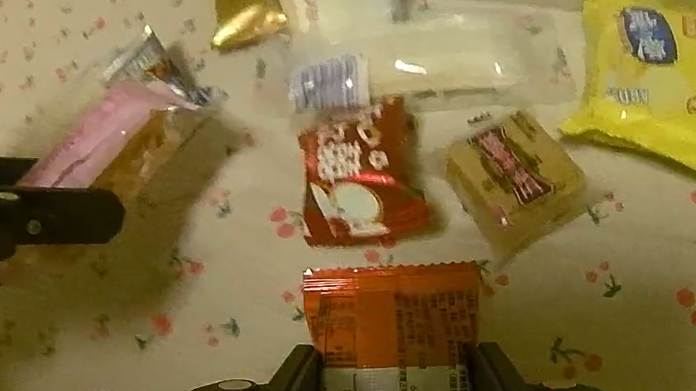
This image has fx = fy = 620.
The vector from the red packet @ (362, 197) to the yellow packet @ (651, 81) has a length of 0.117m.
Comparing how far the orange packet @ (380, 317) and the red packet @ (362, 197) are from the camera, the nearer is the orange packet.
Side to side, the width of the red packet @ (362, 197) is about 0.036m.
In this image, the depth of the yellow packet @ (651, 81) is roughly 0.217m.
